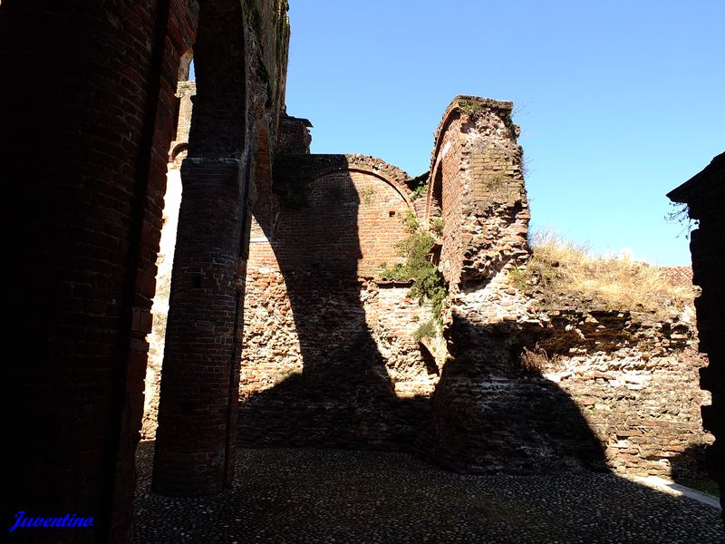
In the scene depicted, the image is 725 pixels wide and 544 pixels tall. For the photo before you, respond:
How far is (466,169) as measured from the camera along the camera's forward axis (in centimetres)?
956

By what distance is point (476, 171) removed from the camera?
372 inches

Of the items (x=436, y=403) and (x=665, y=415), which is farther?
(x=436, y=403)

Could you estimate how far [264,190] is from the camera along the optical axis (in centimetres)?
1272

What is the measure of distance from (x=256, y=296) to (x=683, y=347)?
31.0 ft

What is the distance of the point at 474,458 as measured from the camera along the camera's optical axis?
785cm

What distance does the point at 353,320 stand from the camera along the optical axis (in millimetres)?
11797

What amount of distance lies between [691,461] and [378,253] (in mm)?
7805

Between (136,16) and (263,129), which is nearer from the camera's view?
(136,16)

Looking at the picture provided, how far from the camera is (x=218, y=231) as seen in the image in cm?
685

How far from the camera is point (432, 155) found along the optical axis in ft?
40.0

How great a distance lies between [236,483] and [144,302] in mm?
4873

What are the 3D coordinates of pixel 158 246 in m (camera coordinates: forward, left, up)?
(3.39, 1.51, 0.19)

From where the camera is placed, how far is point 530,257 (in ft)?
29.9

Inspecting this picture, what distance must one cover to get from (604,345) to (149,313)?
8.04 metres

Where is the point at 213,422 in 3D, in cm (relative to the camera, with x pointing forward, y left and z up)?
(638, 207, -209)

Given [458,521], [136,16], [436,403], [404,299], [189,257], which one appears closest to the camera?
[136,16]

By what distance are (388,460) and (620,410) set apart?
14.5ft

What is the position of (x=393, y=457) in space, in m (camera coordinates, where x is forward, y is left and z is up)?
(9.73, -0.66, -3.92)

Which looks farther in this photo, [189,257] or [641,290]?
[641,290]

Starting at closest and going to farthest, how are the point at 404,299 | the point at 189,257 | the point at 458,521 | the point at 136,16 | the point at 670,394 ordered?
1. the point at 136,16
2. the point at 458,521
3. the point at 189,257
4. the point at 670,394
5. the point at 404,299

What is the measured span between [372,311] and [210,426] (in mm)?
6050

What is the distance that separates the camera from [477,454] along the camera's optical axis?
7859 mm
